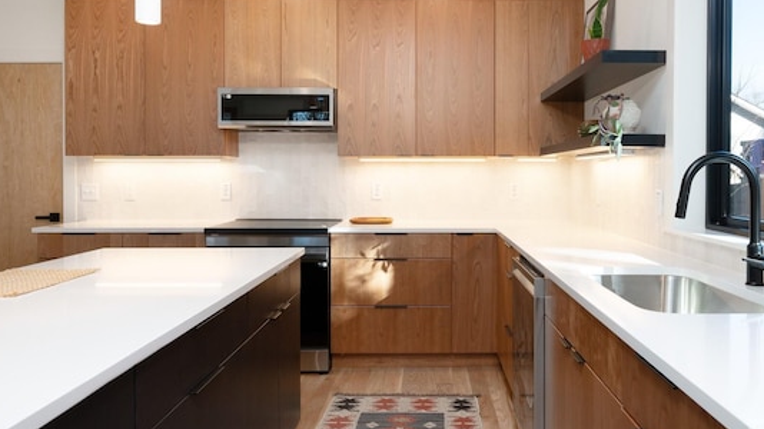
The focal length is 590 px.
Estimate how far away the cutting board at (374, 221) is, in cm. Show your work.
Edge pixels: (349, 220), (393, 220)
Real span ≈ 28.8 cm
Span in pixels = 393 - 349 = 44 px
Distance from the camera = focal length * real span / span in pixels = 590 * 28.8 / 44 = 386.2 cm
